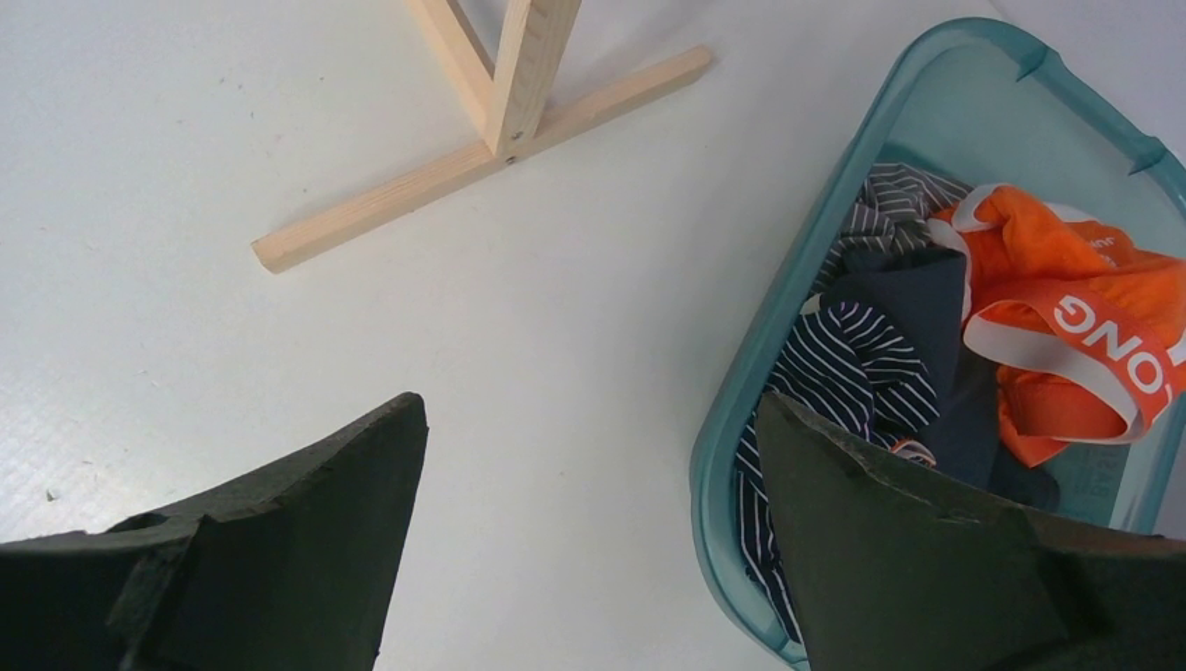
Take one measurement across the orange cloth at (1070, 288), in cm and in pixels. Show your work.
True size: about 13.4 cm
Opposite edges: (1044, 204), (1118, 441)
Apparent size = sqrt((1118 - 1044)^2 + (441 - 204)^2) = 248 px
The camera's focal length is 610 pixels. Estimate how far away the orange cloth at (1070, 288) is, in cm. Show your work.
Distance = focal length * true size / apparent size = 610 * 13.4 / 248 = 33.0 cm
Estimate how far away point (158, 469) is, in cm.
28.1
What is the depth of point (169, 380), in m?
0.285
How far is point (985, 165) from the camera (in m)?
0.389
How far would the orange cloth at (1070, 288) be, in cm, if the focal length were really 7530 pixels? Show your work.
Distance = focal length * true size / apparent size = 7530 * 13.4 / 248 = 406.9 cm
